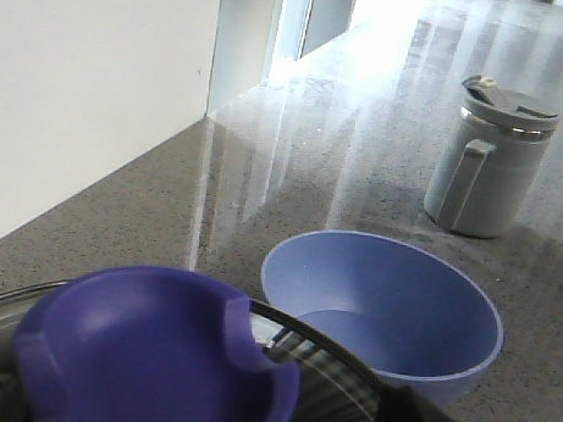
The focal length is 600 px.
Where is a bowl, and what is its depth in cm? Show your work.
Location: (153, 387)
Edge pixels: (31, 411), (259, 347)
Apparent span = √((259 − 31)² + (411 − 347)²) = 237 px
Physical span ≈ 5.0 cm
Depth = focal length × physical span / apparent span = 600 × 5.0 / 237 = 12.7 cm
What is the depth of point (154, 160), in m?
0.632
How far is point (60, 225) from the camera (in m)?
0.507
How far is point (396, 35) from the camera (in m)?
1.250
